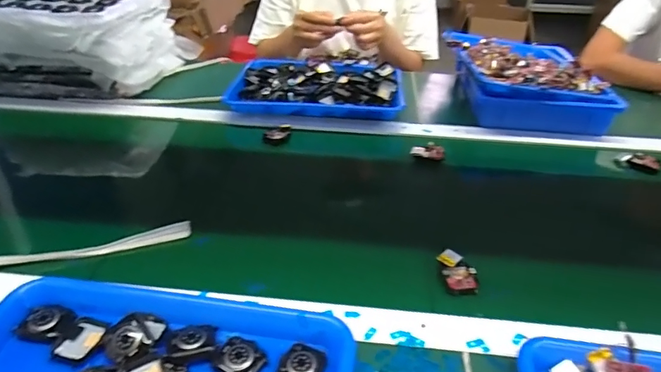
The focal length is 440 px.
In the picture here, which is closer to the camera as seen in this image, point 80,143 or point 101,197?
point 80,143

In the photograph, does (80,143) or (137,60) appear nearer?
(137,60)

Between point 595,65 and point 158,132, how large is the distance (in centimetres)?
100.5

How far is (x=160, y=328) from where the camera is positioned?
1.351 ft

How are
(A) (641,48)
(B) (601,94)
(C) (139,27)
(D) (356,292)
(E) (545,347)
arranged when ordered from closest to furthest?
(E) (545,347) → (D) (356,292) → (B) (601,94) → (C) (139,27) → (A) (641,48)

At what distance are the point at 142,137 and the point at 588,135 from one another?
850mm

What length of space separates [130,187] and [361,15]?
739 mm

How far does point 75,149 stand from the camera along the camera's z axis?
92.6cm

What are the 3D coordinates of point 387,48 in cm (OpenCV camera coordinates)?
(13.5, -32.3, 104.1)

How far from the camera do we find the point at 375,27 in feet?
3.024

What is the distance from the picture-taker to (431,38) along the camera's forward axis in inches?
43.20

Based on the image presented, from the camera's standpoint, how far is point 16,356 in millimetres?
387

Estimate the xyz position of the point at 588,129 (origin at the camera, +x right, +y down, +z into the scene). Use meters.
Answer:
(0.449, -0.098, 0.771)

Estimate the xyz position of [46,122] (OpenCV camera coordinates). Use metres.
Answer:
(-0.588, -0.130, 0.915)

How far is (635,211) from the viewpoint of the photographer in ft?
3.868

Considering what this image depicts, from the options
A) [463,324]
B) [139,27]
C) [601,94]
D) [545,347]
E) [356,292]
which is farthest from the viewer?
[139,27]

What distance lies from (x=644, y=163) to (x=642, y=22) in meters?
0.467

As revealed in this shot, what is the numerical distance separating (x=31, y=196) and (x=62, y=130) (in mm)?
184

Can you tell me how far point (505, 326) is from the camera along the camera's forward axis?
0.435 metres

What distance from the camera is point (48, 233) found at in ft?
3.493

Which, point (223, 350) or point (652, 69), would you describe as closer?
point (223, 350)

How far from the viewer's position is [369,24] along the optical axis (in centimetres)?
91.6

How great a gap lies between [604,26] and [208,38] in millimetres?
1421
